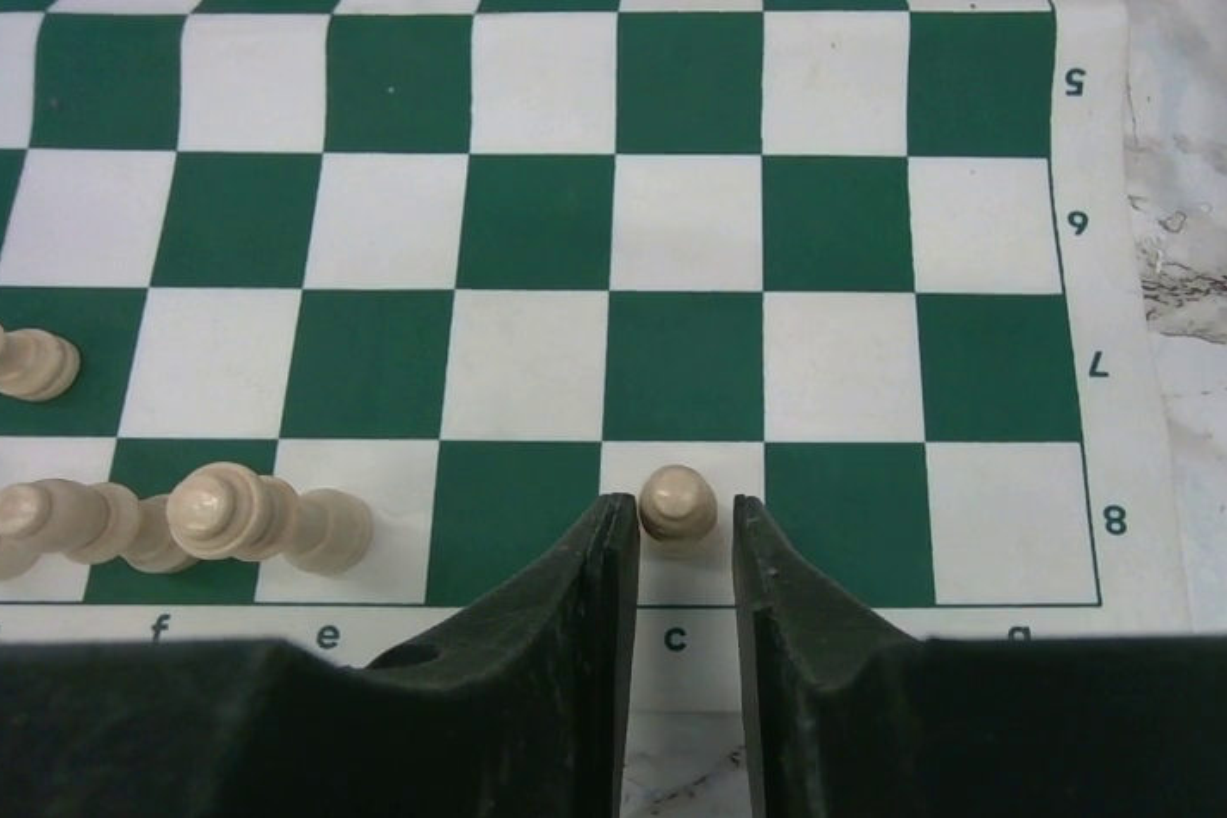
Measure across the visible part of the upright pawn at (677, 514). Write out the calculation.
True size ≈ 1.7 cm
Opposite edges: (677, 465), (677, 545)
Apparent size = 545 − 465 = 80 px
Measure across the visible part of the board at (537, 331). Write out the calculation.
True size ≈ 26.0 cm
Opposite edges: (55, 331), (1143, 331)
Apparent size = 1143 − 55 = 1088 px
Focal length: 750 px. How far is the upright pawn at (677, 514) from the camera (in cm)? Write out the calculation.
Distance from the camera = focal length × true size ÷ apparent size = 750 × 1.7 ÷ 80 = 15.9 cm
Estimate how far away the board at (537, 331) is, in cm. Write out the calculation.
Distance from the camera = focal length × true size ÷ apparent size = 750 × 26.0 ÷ 1088 = 17.9 cm
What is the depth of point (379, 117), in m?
0.19
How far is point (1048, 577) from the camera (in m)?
0.17
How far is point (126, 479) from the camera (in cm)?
16.7
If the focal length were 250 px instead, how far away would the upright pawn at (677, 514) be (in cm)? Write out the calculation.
Distance from the camera = focal length × true size ÷ apparent size = 250 × 1.7 ÷ 80 = 5.3 cm
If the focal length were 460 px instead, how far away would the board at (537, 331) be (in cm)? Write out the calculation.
Distance from the camera = focal length × true size ÷ apparent size = 460 × 26.0 ÷ 1088 = 11.0 cm
